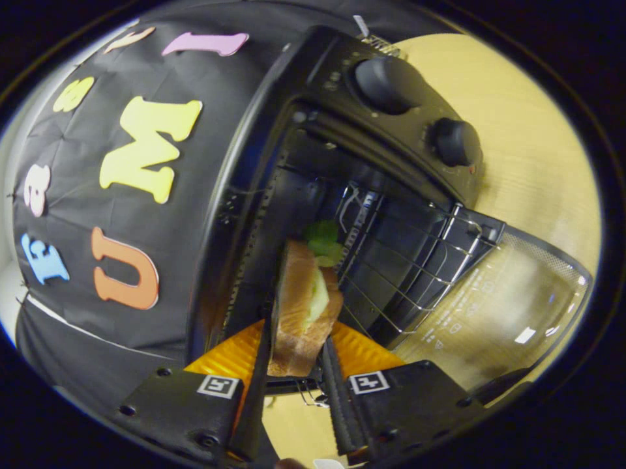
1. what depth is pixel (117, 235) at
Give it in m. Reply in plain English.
0.437m, roughly.
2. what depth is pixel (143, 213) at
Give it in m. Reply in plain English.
0.453m, roughly.
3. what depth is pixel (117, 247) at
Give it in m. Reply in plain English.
0.446m, roughly.
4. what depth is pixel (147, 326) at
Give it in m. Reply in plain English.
0.549m, roughly.
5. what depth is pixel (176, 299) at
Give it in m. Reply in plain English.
0.555m, roughly.
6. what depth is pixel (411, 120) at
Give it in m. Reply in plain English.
0.105m, roughly.
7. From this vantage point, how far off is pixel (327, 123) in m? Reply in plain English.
0.097m, roughly.
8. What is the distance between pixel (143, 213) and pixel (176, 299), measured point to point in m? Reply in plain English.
Around 0.328m.
